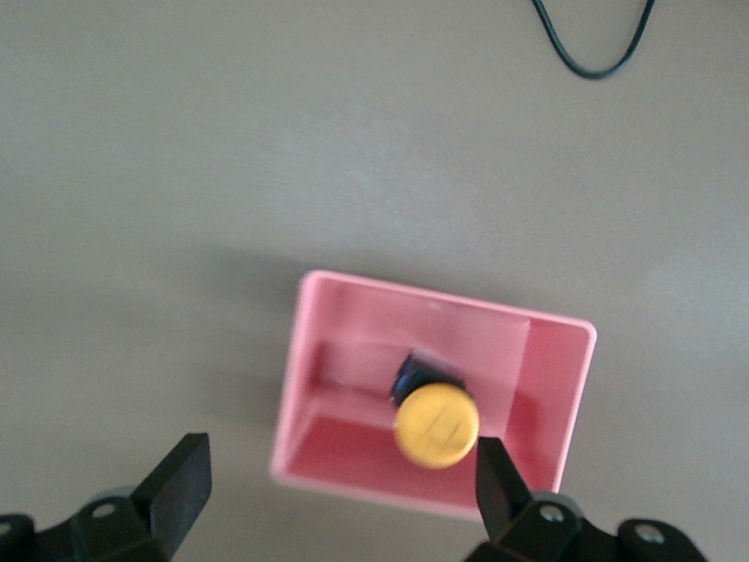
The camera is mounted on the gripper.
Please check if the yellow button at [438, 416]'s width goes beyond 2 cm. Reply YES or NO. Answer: YES
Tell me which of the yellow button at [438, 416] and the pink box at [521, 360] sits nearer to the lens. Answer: the yellow button
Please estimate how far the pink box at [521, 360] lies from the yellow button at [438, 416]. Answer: 10 cm
